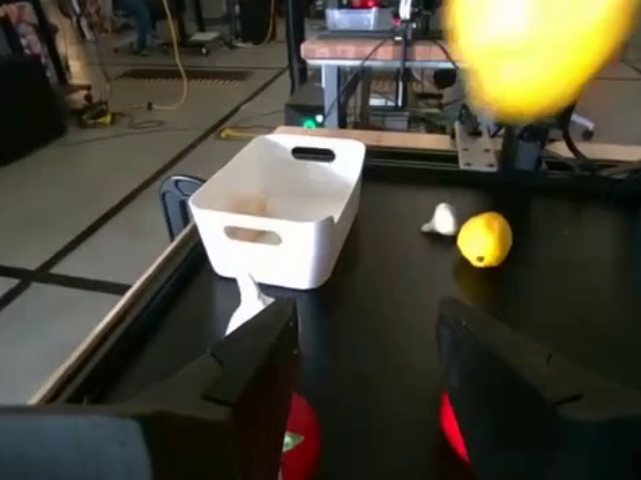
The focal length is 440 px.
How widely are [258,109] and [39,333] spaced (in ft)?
8.49

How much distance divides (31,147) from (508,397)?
3.77 meters

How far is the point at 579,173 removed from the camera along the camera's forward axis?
1.868 ft

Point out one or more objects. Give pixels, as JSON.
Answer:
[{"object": "white basket", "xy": [282, 200]}]

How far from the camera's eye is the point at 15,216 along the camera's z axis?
237.0cm

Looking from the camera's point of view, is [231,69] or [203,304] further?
[231,69]

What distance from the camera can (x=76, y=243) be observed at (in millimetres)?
2127

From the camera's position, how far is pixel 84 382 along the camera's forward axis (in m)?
0.33

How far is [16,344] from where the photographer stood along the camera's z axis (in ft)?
5.16

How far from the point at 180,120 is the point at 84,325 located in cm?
231.1

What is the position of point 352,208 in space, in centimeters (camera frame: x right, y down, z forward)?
(3.7, -3.6, 49.9)

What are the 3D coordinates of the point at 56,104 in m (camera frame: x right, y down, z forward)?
(-1.987, -1.019, 3.317)

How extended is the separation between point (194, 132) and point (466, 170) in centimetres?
303.5

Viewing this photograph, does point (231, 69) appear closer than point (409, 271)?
No

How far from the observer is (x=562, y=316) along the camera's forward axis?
38.0 cm

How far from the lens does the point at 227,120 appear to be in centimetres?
350.9

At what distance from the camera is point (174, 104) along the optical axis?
12.844 ft

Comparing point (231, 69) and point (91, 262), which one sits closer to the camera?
point (91, 262)
